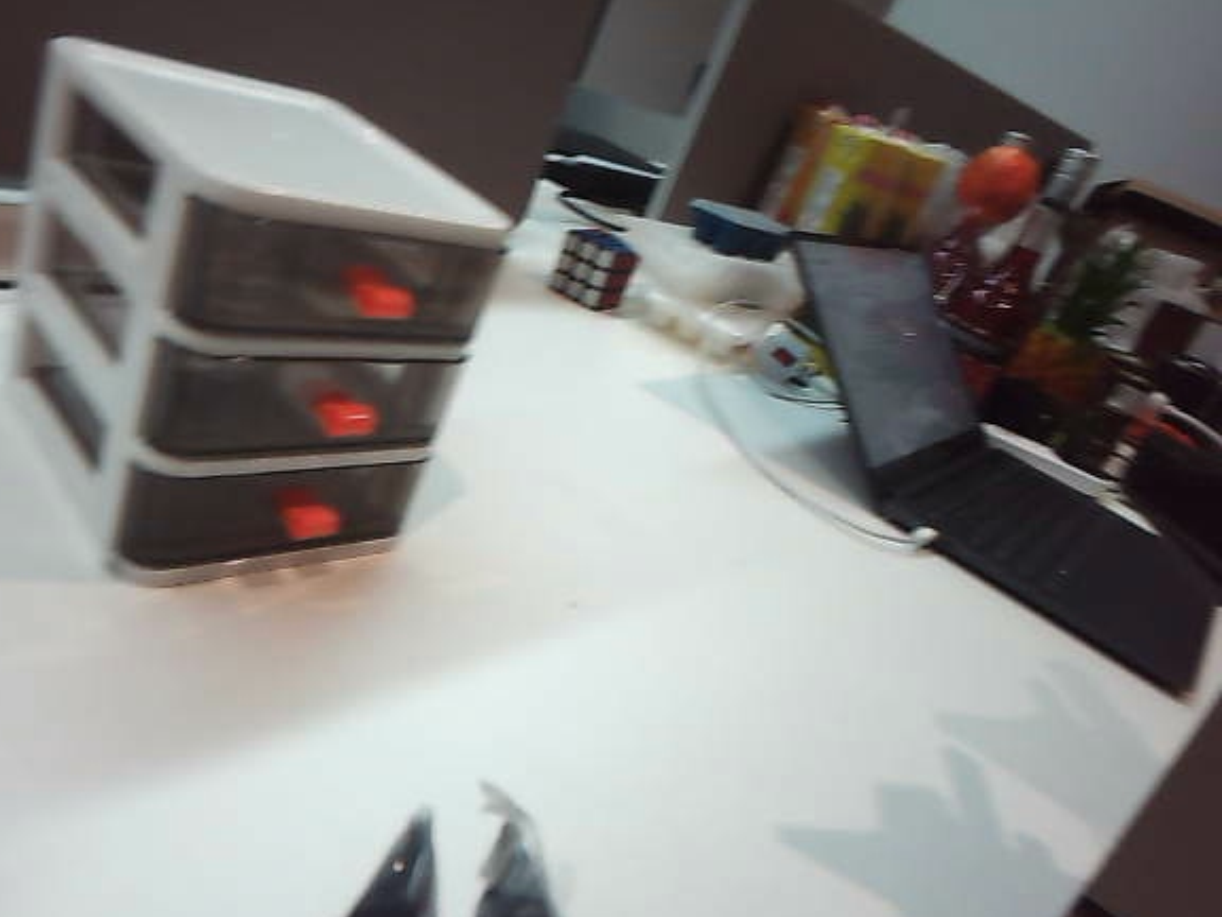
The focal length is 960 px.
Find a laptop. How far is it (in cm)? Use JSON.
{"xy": [1017, 527], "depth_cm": 73.9}
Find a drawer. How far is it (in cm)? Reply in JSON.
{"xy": [268, 277], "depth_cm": 33.5}
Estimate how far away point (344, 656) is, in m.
0.374
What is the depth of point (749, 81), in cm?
102.3
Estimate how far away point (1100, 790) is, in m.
0.482
